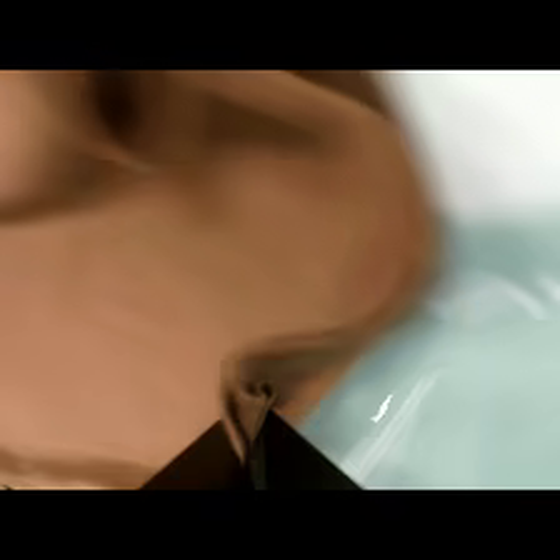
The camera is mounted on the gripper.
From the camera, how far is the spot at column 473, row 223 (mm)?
157 mm.
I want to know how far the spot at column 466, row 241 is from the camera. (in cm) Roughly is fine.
16 cm.
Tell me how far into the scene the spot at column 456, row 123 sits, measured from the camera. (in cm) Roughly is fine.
14 cm.
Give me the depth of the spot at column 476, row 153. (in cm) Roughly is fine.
15 cm.
